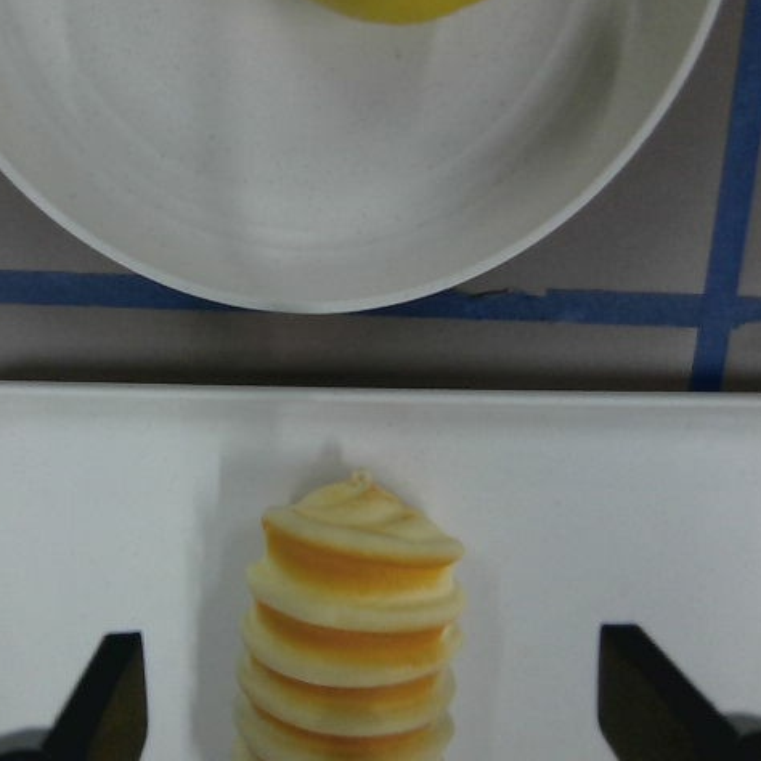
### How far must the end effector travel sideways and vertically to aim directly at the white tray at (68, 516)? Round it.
left: 9 cm, up: 0 cm

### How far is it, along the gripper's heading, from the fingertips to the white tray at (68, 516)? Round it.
~8 cm

